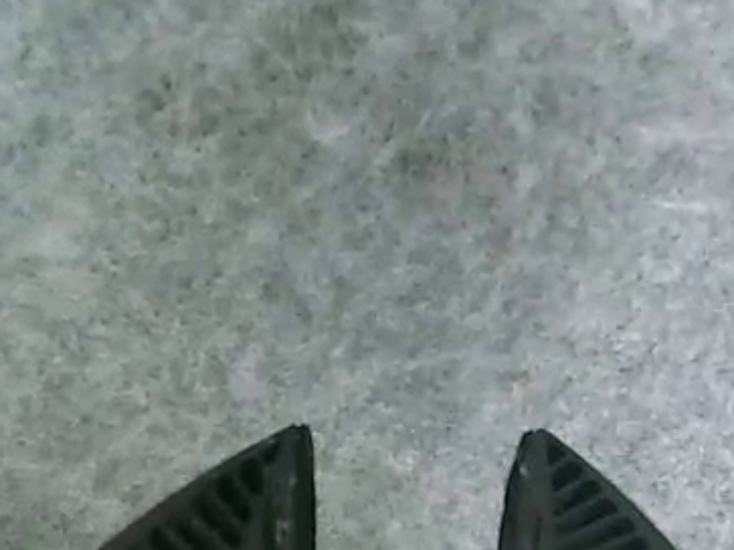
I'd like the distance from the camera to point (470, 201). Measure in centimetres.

15 cm

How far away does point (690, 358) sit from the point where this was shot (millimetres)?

154 mm

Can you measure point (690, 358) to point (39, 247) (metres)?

0.11 m

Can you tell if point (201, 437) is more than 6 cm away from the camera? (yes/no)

yes

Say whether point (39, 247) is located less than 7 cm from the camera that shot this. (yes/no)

no

